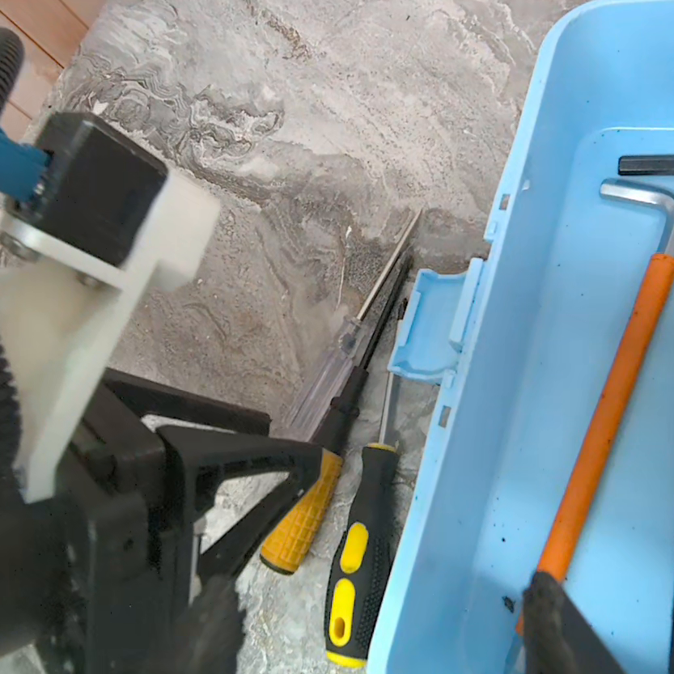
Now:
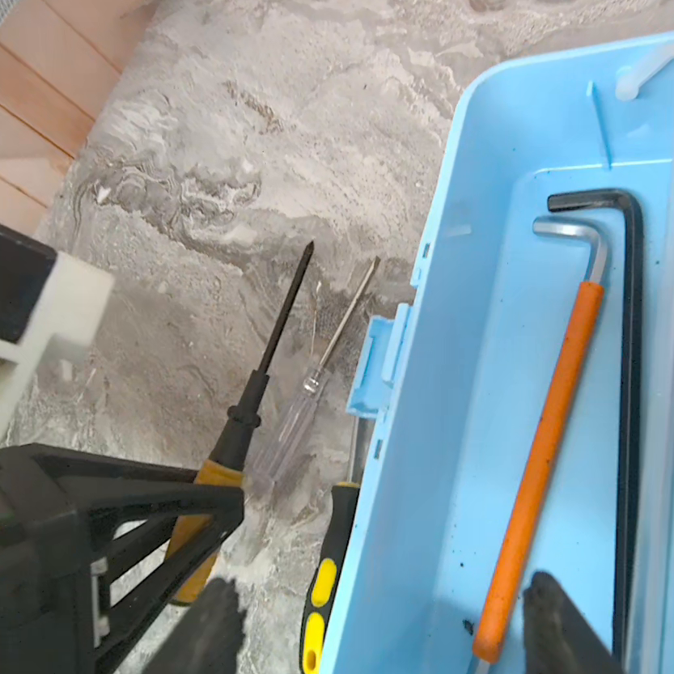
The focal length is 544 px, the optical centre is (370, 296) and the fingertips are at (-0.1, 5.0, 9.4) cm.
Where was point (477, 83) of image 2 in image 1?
[566, 21]
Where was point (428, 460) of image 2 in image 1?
[485, 430]
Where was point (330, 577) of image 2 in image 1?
[361, 542]
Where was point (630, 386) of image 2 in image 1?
out of view
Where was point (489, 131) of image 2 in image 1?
[571, 78]
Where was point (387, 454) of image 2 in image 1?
[455, 422]
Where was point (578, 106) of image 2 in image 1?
[672, 59]
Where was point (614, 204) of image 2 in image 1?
out of view
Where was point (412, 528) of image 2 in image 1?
[461, 499]
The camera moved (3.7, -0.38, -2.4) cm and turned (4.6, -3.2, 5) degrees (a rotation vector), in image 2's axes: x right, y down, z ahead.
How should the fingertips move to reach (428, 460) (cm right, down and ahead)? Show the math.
Same point in image 1: (485, 430)
Lens distortion: small
With the camera's turn undone = (485, 430) rotated by (-4.6, 3.2, -5) degrees = (534, 467)
Shift in x = 534 - 428 = 106 px
Pixels from centre = 534 - 370 = 164 px
Depth = (focal length * move right - pixels from centre * move ahead) / shift = (544 * 3.7 - 164 * (-2.4)) / 106 = (2012.8 - (-393.6)) / 106 = 2406.4 / 106 = 22.7 cm
Right of the camera ~ 2.4 cm
Down from the camera ~ 6.4 cm
Offset = (right, down, depth) - fingertips = (2.4, 6.4, 22.7) - (-0.1, 5.0, 9.4) = (2.5, 1.4, 13.3) cm
Would closing now pinch that exact spot? no
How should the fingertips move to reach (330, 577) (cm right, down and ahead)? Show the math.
Same point in image 1: (361, 542)
Lens distortion: small
With the camera's turn undone = (361, 542) rotated by (-4.6, 3.2, -5) degrees = (416, 596)
Shift in x = 416 - 330 = 86 px
Pixels from centre = 416 - 370 = 46 px
Depth = (focal length * move right - pixels from centre * move ahead) / shift = (544 * 3.7 - 46 * (-2.4)) / 86 = (2012.8 - (-110.4)) / 86 = 2123.2 / 86 = 24.7 cm
Right of the camera ~ -1.8 cm
Down from the camera ~ 12.0 cm
Offset = (right, down, depth) - fingertips = (-1.8, 12.0, 24.7) - (-0.1, 5.0, 9.4) = (-1.7, 7.0, 15.3) cm
Would closing now pinch that exact spot? no
